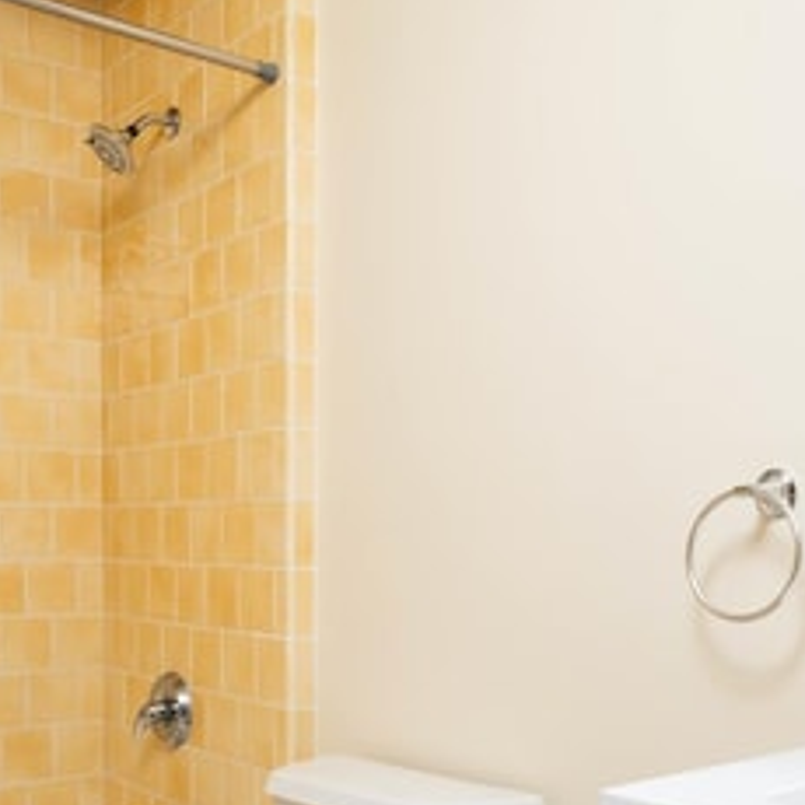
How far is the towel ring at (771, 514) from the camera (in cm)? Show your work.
Opposite edges: (763, 469), (763, 619)
True span: about 19.3 cm
Span in the image = 619 - 469 = 150 px
Focal length: about 1170 px
Depth = focal length * true span / span in the image = 1170 * 19.3 / 150 = 150.5 cm
